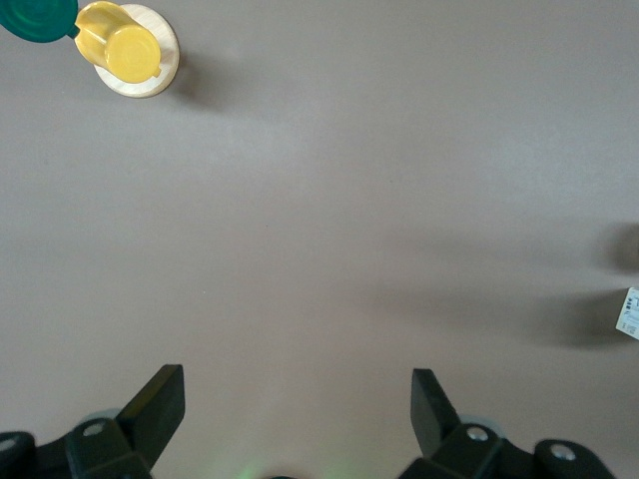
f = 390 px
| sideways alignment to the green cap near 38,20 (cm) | left 23.7 |
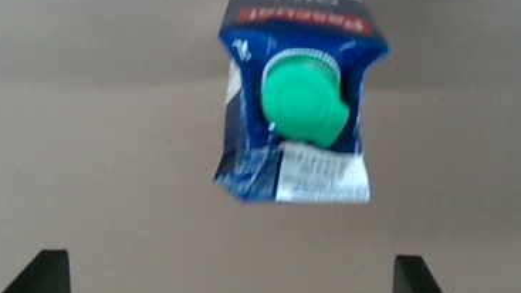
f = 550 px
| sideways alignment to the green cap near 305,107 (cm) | right 2.5 |
